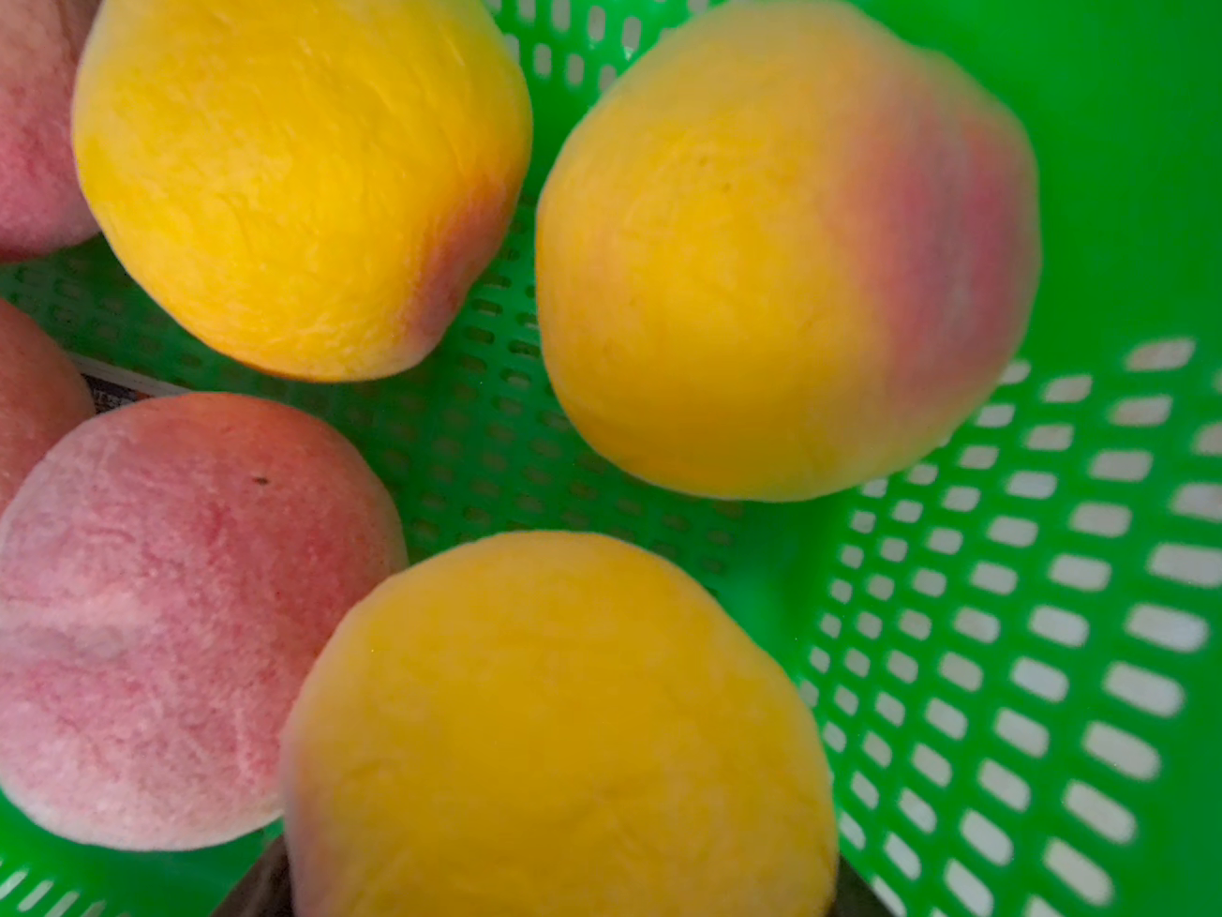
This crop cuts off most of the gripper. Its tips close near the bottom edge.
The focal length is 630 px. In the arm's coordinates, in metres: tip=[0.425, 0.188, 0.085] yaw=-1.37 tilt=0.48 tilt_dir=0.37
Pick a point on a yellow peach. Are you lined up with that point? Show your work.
Yellow peach: pixel (557, 788)
Where the gripper would land: (541, 862)
Gap right in the picture ≈ 0.003 m
Gap up in the picture ≈ 0.022 m
Picture right, in the arm's axes = (cos(yaw), sin(yaw)) = (cos(-1.37), sin(-1.37)) = (0.199, -0.980)
Picture up, in the arm's axes = (-sin(yaw), cos(yaw)) = (0.980, 0.199)
Move = gap right * picture right + gap up * picture up = 0.003 * (0.199, -0.980) + 0.022 * (0.980, 0.199) = (0.022, 0.001) m
New position = tip + move = (0.425, 0.188) + (0.022, 0.001) = (0.447, 0.189) m
Length of the move = sqrt(0.022^2 + 0.001^2) = 0.022 m
Lined up (within 0.02 m)? 0.022 >= 0.02, so no
